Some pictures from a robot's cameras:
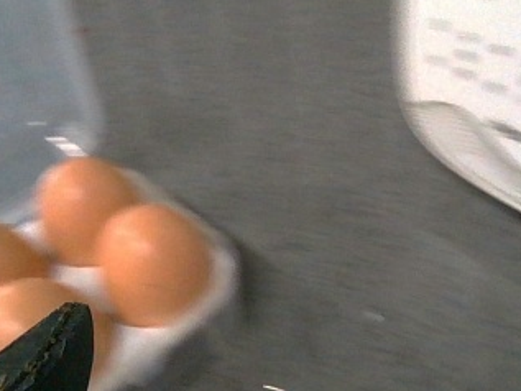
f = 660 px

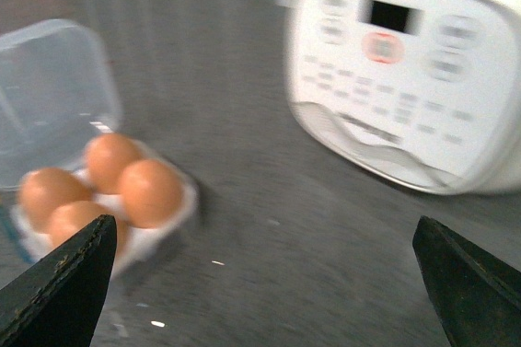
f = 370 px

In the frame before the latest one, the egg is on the left.
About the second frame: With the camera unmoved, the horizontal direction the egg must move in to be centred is right.
